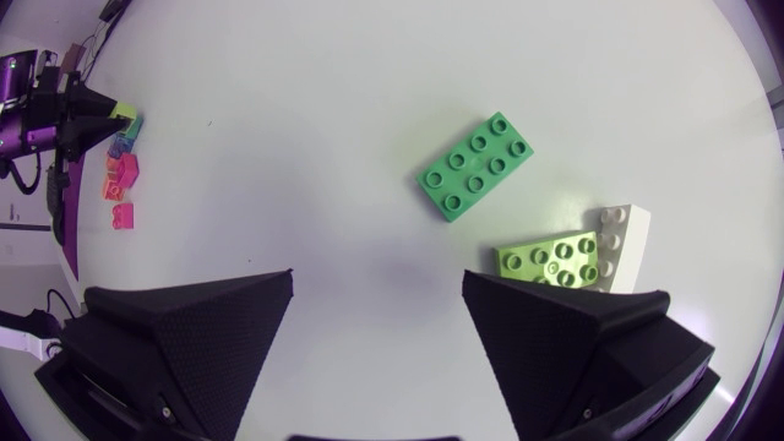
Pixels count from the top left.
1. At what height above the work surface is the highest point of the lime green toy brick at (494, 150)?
22 mm.
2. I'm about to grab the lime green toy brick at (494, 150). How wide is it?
30 mm.
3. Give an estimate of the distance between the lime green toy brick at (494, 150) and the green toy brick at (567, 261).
75 mm.
